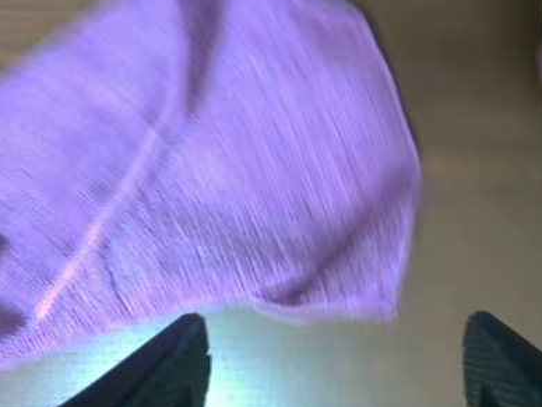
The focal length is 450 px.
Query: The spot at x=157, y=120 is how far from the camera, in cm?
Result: 24.8
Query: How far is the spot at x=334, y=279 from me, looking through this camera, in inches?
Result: 9.5
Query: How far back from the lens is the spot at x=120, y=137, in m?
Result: 0.250
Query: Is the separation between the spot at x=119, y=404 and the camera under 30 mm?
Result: no
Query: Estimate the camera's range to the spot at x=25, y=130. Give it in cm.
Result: 25.4
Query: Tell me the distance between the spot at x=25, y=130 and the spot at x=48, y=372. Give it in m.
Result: 0.127
